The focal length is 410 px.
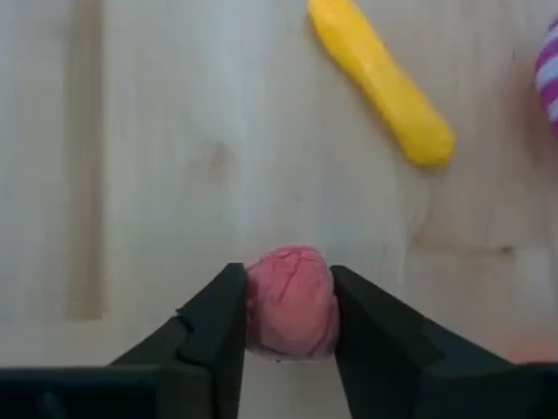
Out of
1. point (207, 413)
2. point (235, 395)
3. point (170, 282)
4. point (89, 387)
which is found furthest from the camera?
point (170, 282)

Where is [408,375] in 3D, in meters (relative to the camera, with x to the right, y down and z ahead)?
(0.019, 0.024, 0.062)

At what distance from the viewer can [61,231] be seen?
11.2 centimetres

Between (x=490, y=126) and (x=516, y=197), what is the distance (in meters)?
0.02

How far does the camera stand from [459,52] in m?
0.14

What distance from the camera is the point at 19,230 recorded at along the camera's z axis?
4.38 inches

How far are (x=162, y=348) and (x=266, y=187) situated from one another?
66 mm

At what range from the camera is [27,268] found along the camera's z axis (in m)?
0.11

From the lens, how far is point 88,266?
4.39 inches

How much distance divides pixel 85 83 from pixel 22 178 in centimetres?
3.4

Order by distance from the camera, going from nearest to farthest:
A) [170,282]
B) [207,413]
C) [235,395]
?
[207,413] → [235,395] → [170,282]

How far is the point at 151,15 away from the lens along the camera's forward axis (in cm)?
12.7

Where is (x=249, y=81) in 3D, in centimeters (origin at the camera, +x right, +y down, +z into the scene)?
(-0.9, -3.9, 12.6)

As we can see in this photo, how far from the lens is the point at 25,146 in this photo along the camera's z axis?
0.12m

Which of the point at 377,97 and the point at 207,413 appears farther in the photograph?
the point at 377,97

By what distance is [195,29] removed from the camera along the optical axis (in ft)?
0.42

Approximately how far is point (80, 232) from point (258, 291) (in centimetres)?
5.7

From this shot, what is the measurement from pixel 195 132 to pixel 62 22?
0.185 feet

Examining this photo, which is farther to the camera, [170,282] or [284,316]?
[170,282]

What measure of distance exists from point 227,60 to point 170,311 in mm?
77

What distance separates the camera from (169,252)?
114 mm

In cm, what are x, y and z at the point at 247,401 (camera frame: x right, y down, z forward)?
(-0.9, 5.2, 10.9)

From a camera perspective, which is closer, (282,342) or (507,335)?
(282,342)
